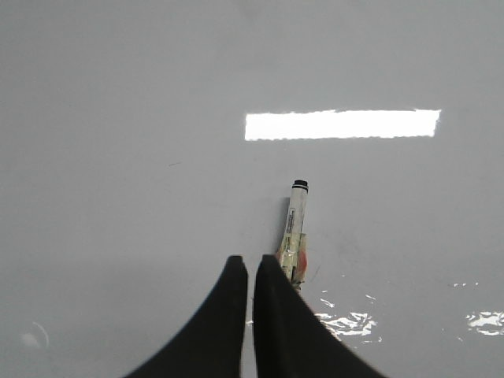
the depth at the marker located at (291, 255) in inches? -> 13.1in.
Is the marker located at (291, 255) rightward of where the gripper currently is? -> Yep.
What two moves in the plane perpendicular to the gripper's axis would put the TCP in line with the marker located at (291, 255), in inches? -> Right by 1.4in, down by 4.4in.
